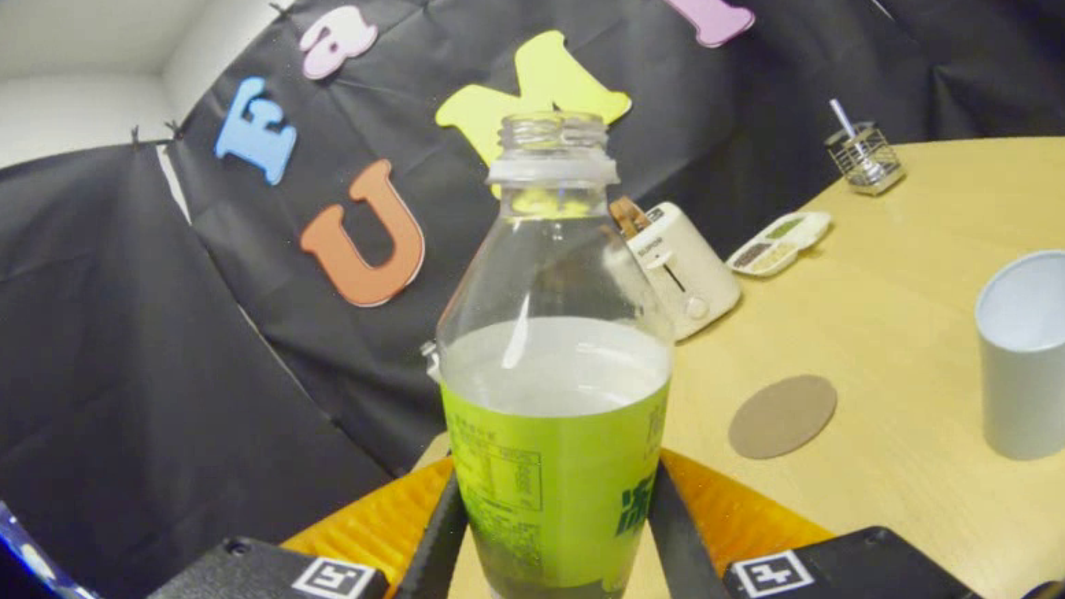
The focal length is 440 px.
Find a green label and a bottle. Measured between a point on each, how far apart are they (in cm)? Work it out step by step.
Green label: pixel (555, 473), depth: about 9.7 cm
Bottle: pixel (555, 347), depth: about 9.8 cm
Difference in the image plane: about 3.6 cm
Depth difference = 9.8 - 9.7 = 0.1 cm
Distance = sqrt(difference in the image plane^2 + depth difference^2) = sqrt(3.6^2 + 0.1^2) = 3.6 cm
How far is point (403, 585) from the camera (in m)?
0.068
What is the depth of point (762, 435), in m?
0.299
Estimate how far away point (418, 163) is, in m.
0.905
